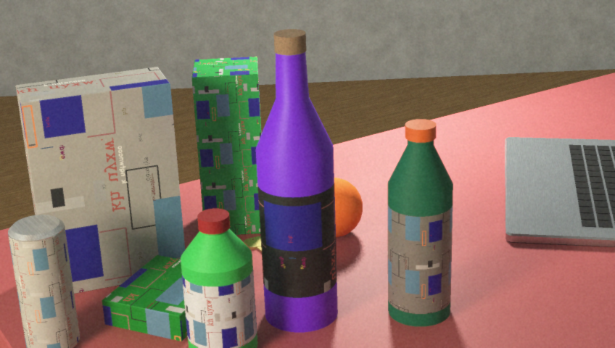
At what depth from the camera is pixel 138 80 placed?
1107 millimetres

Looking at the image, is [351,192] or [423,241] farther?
[351,192]

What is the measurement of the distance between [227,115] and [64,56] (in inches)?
128.07

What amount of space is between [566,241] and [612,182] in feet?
0.576

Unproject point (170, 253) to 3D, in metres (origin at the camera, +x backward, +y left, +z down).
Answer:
(-1.167, 0.154, 0.089)

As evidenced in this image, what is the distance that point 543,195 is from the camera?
131.5 centimetres

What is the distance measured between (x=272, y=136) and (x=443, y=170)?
0.170 m

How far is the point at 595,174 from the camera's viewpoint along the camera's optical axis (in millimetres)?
1368

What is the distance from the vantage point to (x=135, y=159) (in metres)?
1.113

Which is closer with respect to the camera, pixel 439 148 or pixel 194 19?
pixel 439 148

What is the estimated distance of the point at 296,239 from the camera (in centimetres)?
101.6

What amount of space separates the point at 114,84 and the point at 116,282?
223 millimetres

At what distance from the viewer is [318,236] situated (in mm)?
1021

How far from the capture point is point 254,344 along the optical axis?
102.5cm

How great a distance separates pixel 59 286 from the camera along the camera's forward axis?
100.5cm

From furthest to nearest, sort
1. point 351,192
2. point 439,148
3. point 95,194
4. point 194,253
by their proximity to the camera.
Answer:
point 439,148, point 351,192, point 95,194, point 194,253

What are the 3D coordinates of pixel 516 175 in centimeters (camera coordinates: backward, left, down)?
(-137.8, -27.5, 0.1)

